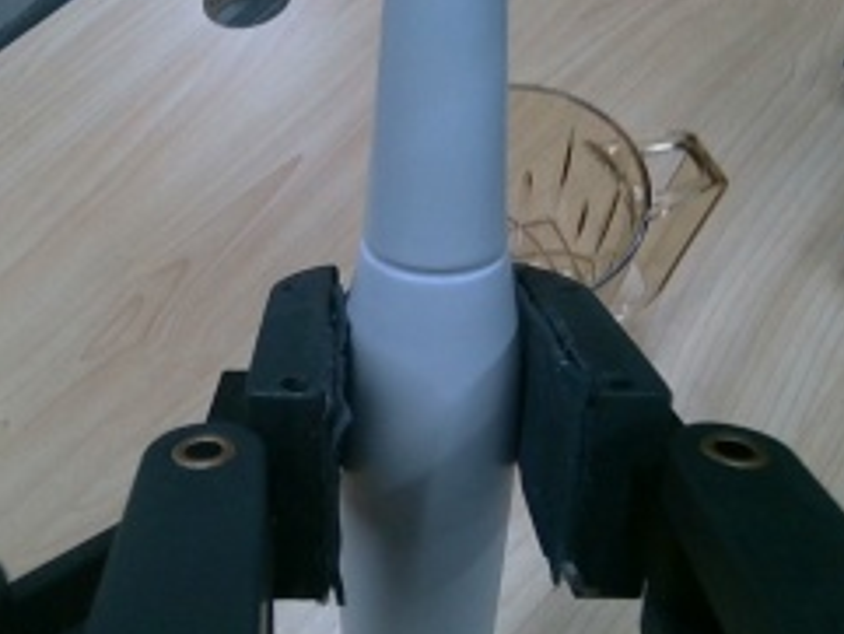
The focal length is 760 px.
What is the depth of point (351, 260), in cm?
32.6
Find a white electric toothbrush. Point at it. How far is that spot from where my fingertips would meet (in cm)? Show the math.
Where the fingertips would meet: pixel (412, 338), depth ~ 11.4 cm
White electric toothbrush: pixel (432, 302), depth ~ 8.7 cm
Forward = object depth - fingertip depth = 8.7 - 11.4 = -2.7 cm
Right of the fingertips ~ 0.0 cm
Down from the fingertips ~ -0.6 cm
Total distance = sqrt(forward**2 + right**2 + down**2) = sqrt((-2.7)**2 + 0.0**2 + (-0.6)**2) = 2.8 cm
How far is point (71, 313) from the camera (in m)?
0.329
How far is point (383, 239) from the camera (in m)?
0.088
